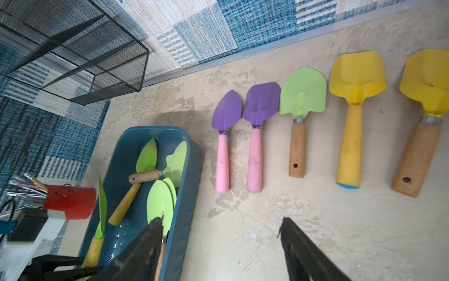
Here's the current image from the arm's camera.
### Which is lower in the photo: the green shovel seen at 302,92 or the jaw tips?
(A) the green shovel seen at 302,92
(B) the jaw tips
B

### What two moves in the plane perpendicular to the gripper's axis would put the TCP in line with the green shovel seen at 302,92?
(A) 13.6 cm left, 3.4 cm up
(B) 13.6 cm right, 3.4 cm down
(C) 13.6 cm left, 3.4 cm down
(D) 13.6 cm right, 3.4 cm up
D

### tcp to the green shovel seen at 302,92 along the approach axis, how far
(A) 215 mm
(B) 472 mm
A

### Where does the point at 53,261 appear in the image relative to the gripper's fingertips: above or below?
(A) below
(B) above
A

